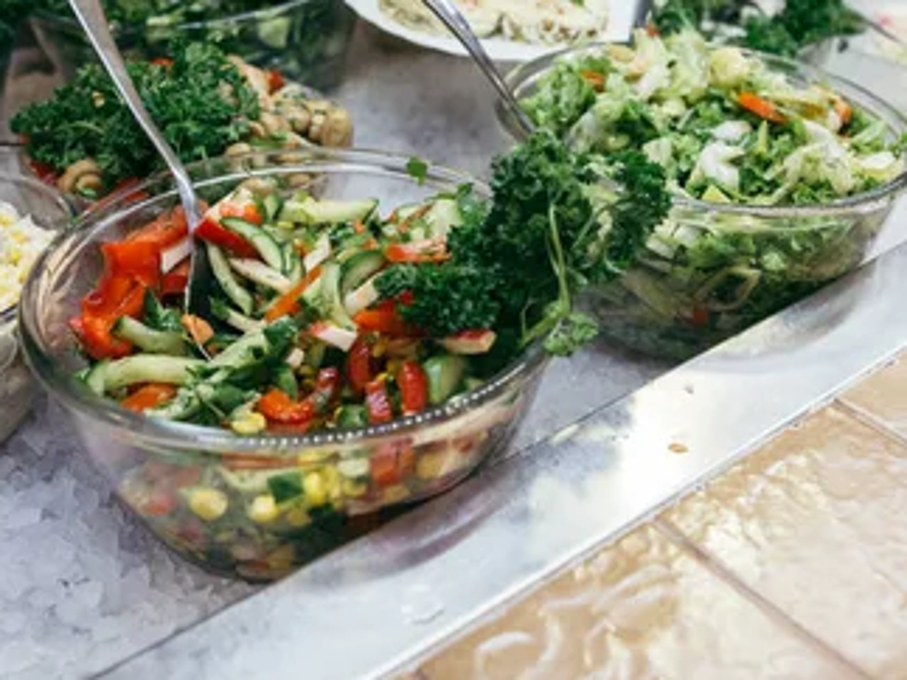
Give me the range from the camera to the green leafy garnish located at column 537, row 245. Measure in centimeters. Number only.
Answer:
70.2
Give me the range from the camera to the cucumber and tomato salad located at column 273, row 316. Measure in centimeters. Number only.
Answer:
74.0
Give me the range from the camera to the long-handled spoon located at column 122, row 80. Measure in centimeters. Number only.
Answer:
84.7
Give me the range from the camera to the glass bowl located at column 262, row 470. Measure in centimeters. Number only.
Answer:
64.7
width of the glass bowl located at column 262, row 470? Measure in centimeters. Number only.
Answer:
20.9
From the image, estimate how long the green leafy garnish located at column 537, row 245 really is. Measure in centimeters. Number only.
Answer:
13.5
